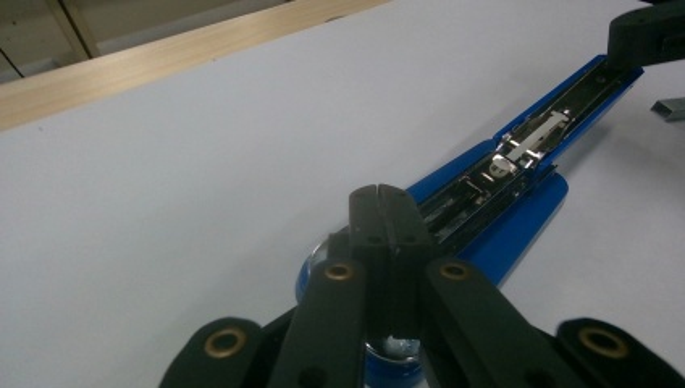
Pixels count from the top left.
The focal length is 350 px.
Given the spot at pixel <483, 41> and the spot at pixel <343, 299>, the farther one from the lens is the spot at pixel <483, 41>.
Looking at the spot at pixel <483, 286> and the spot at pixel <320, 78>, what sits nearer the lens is the spot at pixel <483, 286>.
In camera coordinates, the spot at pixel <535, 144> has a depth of 152 mm.
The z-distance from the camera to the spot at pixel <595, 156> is 197 mm.
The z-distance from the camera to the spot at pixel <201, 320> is 128 mm.
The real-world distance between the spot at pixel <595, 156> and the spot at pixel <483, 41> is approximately 138 mm.
